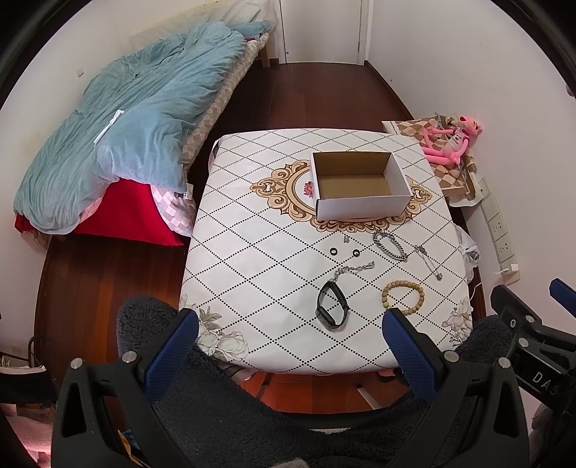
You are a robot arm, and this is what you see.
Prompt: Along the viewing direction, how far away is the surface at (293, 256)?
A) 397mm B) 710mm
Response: A)

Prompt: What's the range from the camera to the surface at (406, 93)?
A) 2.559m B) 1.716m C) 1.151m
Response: C)

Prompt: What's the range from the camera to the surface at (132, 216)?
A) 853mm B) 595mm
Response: B)

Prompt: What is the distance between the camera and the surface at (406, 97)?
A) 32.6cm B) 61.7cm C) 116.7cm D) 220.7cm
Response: C)

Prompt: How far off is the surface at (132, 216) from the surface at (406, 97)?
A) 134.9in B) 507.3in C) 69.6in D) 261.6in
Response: C)

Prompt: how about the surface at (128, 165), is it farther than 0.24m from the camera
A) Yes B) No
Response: A)

